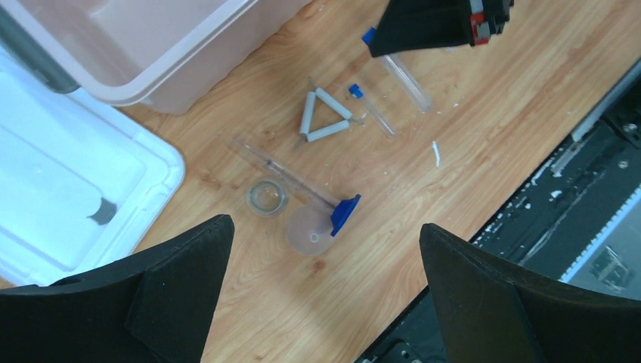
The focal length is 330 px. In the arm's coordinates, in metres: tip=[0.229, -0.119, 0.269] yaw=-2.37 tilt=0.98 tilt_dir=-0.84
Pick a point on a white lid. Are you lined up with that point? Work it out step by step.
White lid: at (92, 173)
Where the gripper would land if lowered straight down: (312, 220)
Error right in the image ≈ -0.263 m
Error up in the image ≈ 0.049 m
Image right, in the arm's axes = (cos(yaw), sin(yaw)) = (cos(-2.37), sin(-2.37)) = (-0.717, -0.697)
Image up, in the arm's axes = (-sin(yaw), cos(yaw)) = (0.697, -0.717)
Move = error right × image right + error up × image up = -0.263 × (-0.717, -0.697) + 0.049 × (0.697, -0.717) = (0.223, 0.148) m
Target = tip + move = (0.229, -0.119) + (0.223, 0.148) = (0.452, 0.029) m
Length of the move = √(0.223² + 0.148²) = 0.268 m
Lined up (within 0.02 m)? 0.268 ≥ 0.02, so no
